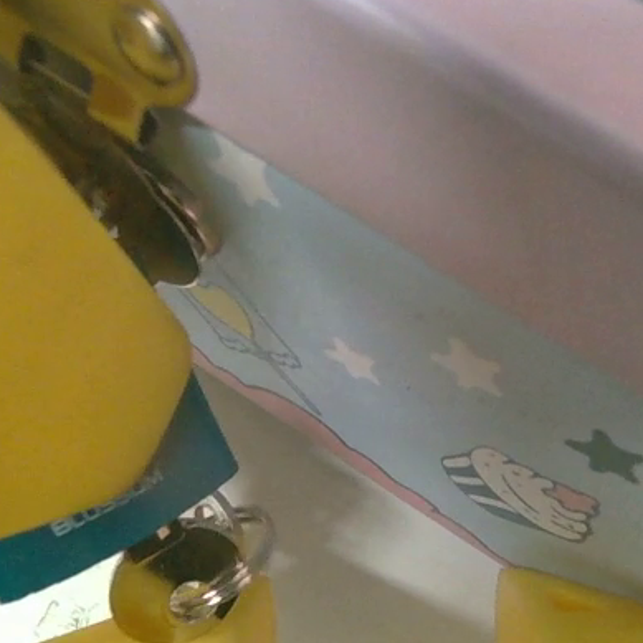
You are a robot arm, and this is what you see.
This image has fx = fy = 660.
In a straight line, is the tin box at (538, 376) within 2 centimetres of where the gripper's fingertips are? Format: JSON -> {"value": false}
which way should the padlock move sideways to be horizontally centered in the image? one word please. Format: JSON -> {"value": "right"}
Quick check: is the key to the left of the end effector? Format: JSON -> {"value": true}
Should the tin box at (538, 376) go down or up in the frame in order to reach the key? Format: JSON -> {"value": "down"}
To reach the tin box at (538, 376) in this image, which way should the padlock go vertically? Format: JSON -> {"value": "up"}
